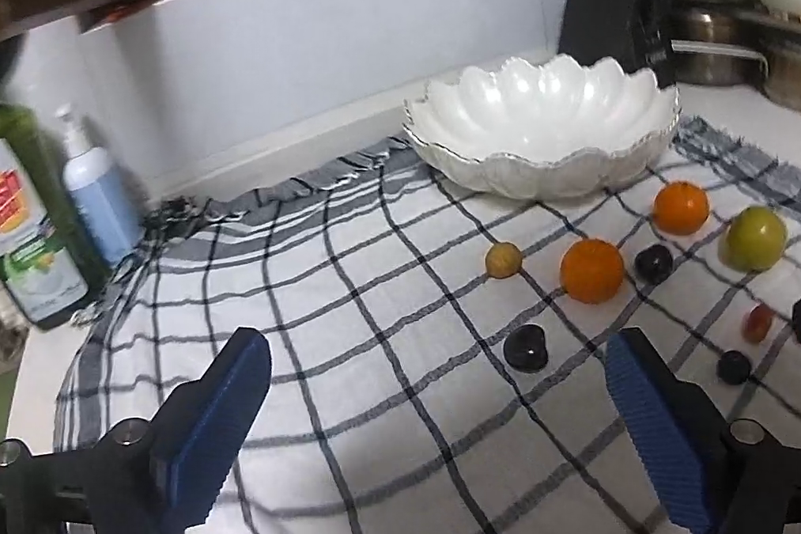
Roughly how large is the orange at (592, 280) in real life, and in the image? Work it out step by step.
True size: about 4.4 cm
Endpoints: (592, 239), (592, 304)
Size in pixels = 304 - 239 = 65 px
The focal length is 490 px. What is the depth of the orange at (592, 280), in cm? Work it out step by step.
Distance from the camera = focal length * true size / size in pixels = 490 * 4.4 / 65 = 33.2 cm
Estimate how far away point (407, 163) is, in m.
0.548
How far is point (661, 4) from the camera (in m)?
0.501
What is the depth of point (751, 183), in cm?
40.3
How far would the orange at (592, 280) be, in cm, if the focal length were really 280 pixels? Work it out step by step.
Distance from the camera = focal length * true size / size in pixels = 280 * 4.4 / 65 = 19.0 cm
